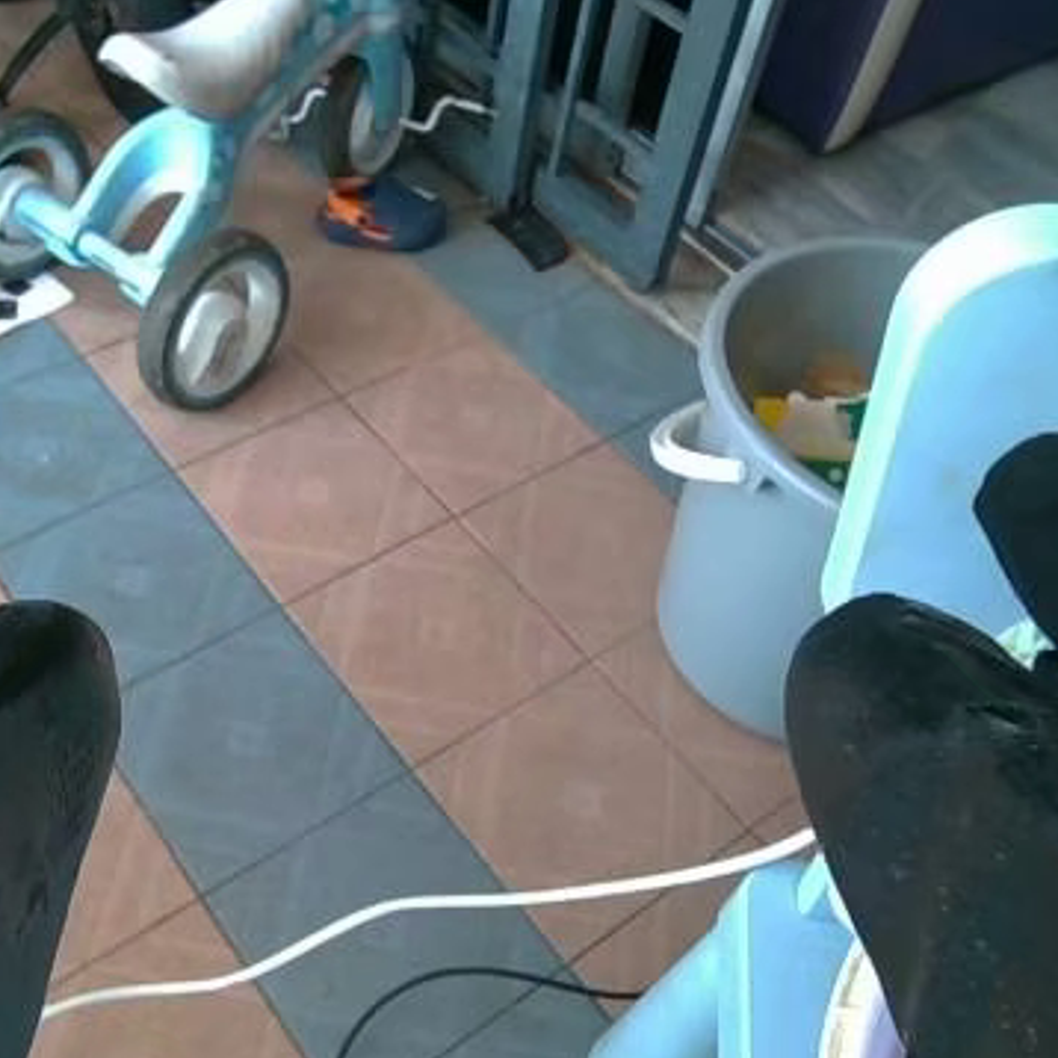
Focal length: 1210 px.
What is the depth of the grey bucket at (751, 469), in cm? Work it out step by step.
Real size ≈ 35.3 cm
Edges: (692, 680), (816, 242)
Size in the image = √((816 − 692)² + (680 − 242)²) = 455 px
Depth = focal length × real size ÷ size in the image = 1210 × 35.3 ÷ 455 = 93.9 cm
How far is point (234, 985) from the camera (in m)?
0.855
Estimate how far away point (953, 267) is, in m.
0.351
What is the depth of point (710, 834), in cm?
94.0
